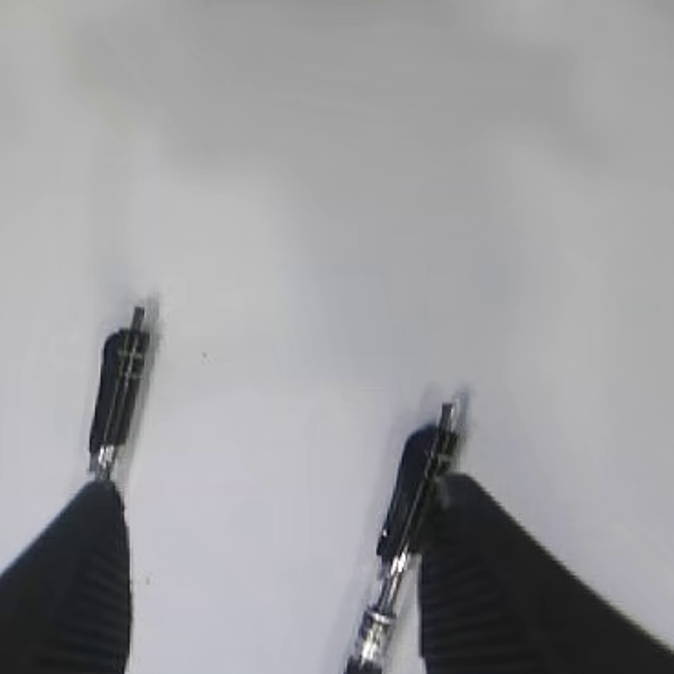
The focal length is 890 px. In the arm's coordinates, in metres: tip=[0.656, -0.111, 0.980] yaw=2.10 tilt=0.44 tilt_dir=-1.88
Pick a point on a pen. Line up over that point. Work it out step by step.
Pen: pixel (430, 450)
Spot straight below the gripper: (425, 337)
Error right in the image ≈ 0.003 m
Error up in the image ≈ -0.035 m
Image right, in the arm's axes = (cos(yaw), sin(yaw)) = (cos(2.10), sin(2.10)) = (-0.505, 0.863)
Image up, in the arm's axes = (-sin(yaw), cos(yaw)) = (-0.863, -0.505)
Move = error right × image right + error up × image up = 0.003 × (-0.505, 0.863) + (-0.035) × (-0.863, -0.505) = (0.029, 0.020) m
New position = tip + move = (0.656, -0.111) + (0.029, 0.020) = (0.685, -0.091) m
Length of the move = √(0.029² + 0.020²) = 0.035 m
Already lined up (within 0.02 m)? 0.035 ≥ 0.02, so no
